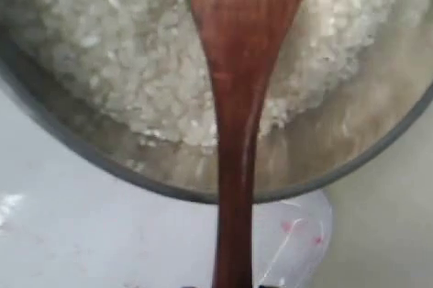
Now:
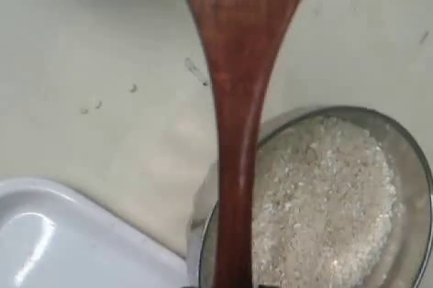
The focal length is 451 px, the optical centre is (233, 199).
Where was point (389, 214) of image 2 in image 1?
out of view
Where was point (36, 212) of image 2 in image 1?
out of view
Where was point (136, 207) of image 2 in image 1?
out of view
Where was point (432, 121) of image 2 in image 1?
out of view
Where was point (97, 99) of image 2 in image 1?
out of view
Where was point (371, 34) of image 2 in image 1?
out of view
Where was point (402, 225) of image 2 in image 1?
out of view
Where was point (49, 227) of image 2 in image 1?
out of view
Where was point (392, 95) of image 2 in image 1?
out of view
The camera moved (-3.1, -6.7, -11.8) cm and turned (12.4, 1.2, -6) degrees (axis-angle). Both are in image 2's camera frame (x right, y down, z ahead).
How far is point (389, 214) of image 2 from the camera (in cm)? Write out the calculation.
Match in image 1: out of view, so can't triangulate
Depth by eye ≈ 25.4 cm
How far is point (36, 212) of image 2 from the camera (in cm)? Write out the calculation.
Match in image 1: out of view, so can't triangulate
Depth by eye ≈ 21.6 cm
